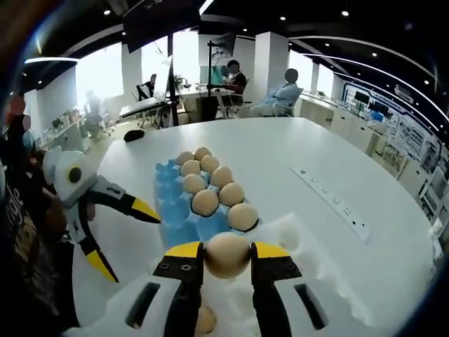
- Suppose the picture is mirrored top-to-bottom. Is the tan egg at (242, 214) then to the left or right of the power strip?
- left
- If a text caption were centered exactly between the power strip and the tan egg at (242, 214), on which side of the caption would the power strip be: right or left?
- right
